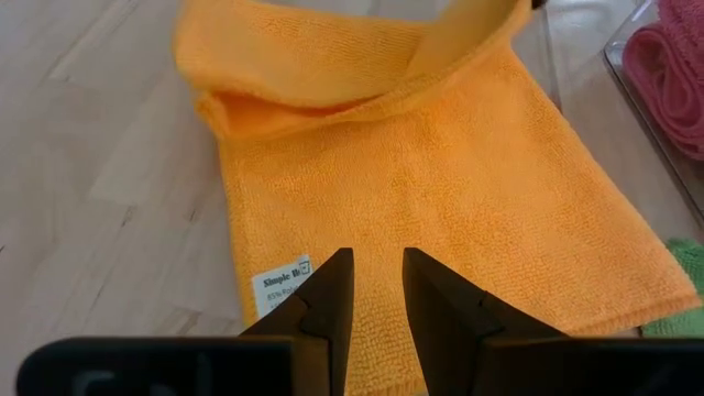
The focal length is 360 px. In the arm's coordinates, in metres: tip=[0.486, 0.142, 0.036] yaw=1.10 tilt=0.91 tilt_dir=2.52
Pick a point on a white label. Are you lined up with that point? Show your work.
White label: pixel (279, 287)
Spot straight below the gripper: (357, 296)
Error right in the picture ≈ -0.030 m
Error up in the picture ≈ 0.002 m
Picture right, in the arm's axes = (cos(yaw), sin(yaw)) = (cos(1.10), sin(1.10)) = (0.454, 0.891)
Picture up, in the arm's axes = (-sin(yaw), cos(yaw)) = (-0.891, 0.454)
Move = error right × picture right + error up × picture up = -0.030 × (0.454, 0.891) + 0.002 × (-0.891, 0.454) = (-0.015, -0.026) m
New position = tip + move = (0.486, 0.142) + (-0.015, -0.026) = (0.471, 0.116) m
Length of the move = √((-0.015)² + (-0.026)²) = 0.030 m
Lined up (within 0.02 m)? 0.030 ≥ 0.02, so no
